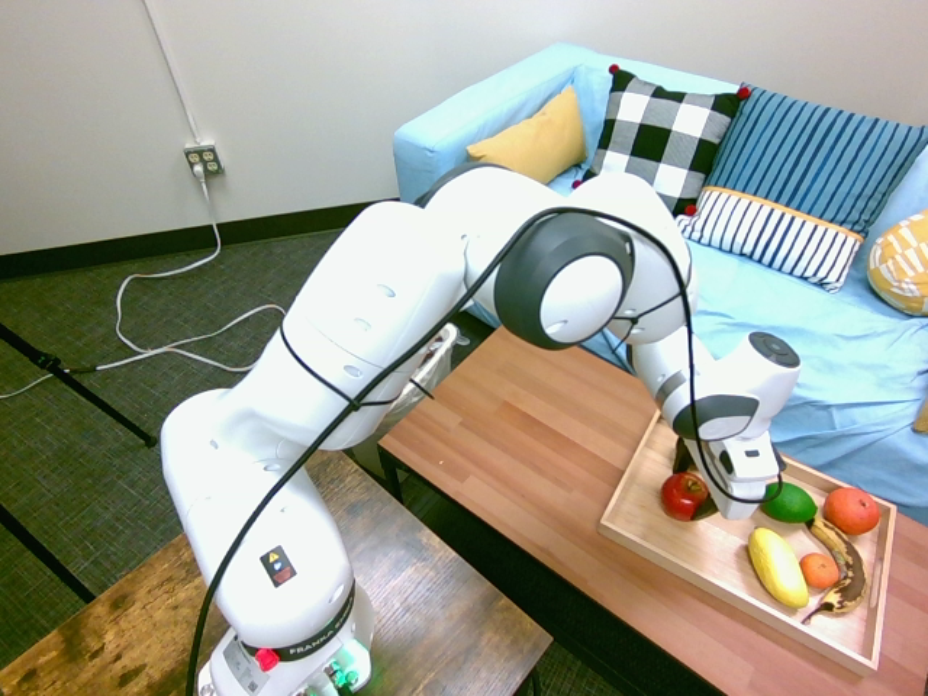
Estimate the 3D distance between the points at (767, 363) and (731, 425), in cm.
8.7
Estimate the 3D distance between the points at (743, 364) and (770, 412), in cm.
9.0
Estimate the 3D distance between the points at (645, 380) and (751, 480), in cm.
19.1
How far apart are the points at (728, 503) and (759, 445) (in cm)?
9.3
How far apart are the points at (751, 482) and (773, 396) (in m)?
0.131
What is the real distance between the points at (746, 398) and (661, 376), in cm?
10.0
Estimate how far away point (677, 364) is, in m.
0.728
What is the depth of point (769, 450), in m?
0.771
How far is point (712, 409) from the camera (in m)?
0.686
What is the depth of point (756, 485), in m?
0.768
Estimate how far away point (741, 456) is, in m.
0.764
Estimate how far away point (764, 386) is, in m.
0.702
